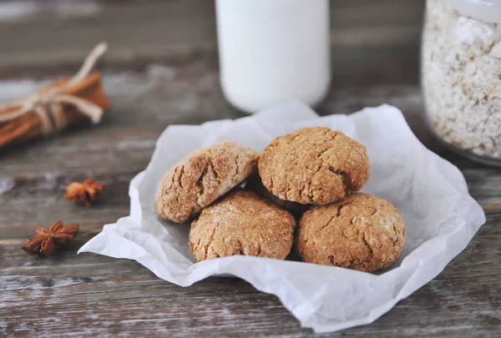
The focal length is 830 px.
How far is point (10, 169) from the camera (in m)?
0.542
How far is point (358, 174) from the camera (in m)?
0.421
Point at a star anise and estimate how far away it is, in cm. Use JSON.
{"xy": [51, 239], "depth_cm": 44.9}
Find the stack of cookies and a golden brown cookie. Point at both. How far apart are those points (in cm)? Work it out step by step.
Stack of cookies: pixel (282, 200), depth ≈ 44.1 cm
Golden brown cookie: pixel (351, 234), depth ≈ 40.5 cm
Gap across the image ≈ 3.6 cm
Depth gap = 44.1 - 40.5 = 3.6 cm
Total distance = √(gap across the image² + depth gap²) = √(3.6² + 3.6²) = 5.1 cm
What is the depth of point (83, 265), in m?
0.440
